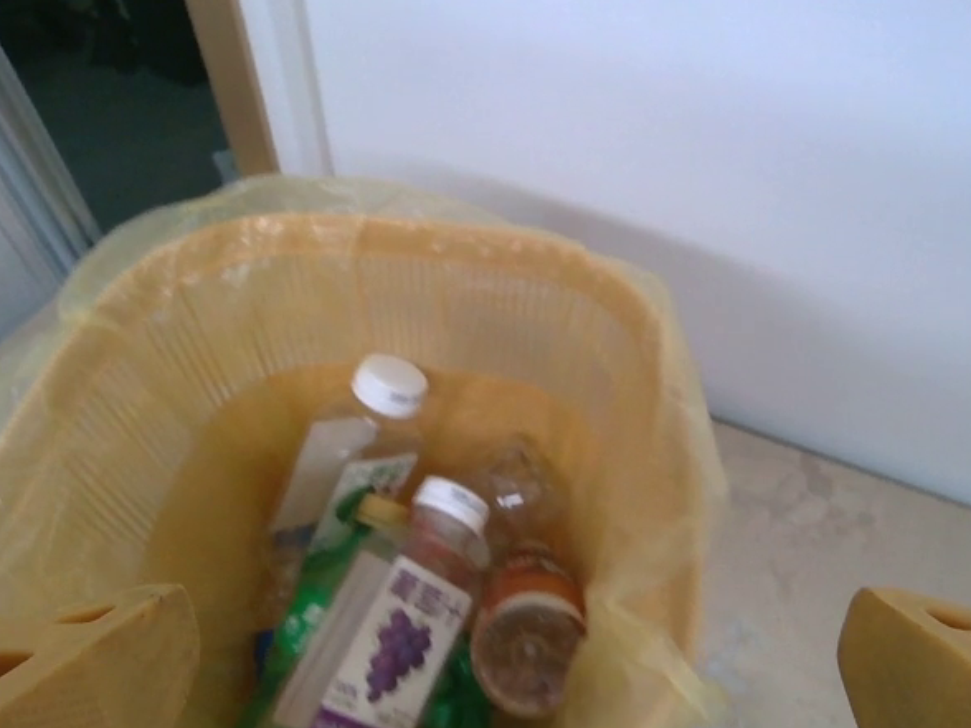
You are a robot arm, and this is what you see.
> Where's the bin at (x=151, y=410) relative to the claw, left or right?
left
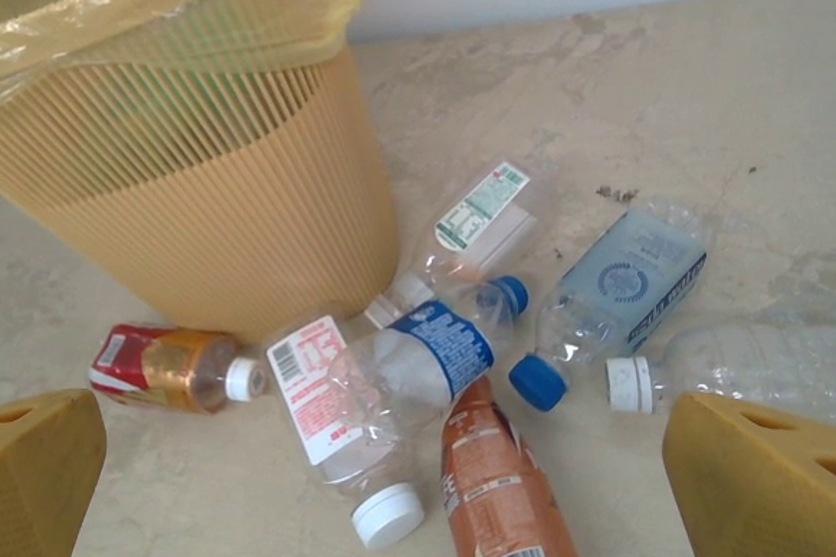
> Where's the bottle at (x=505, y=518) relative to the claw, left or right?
right
